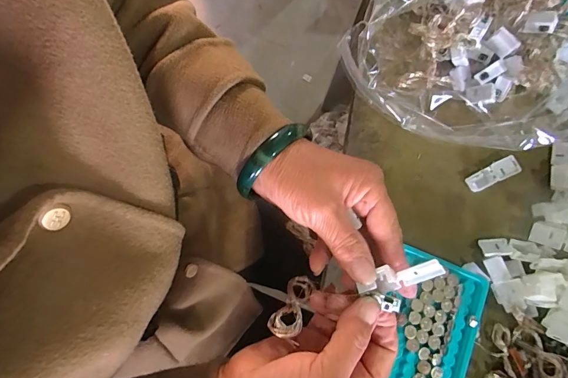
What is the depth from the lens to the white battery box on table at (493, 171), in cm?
38.8
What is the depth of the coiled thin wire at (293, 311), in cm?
25.9
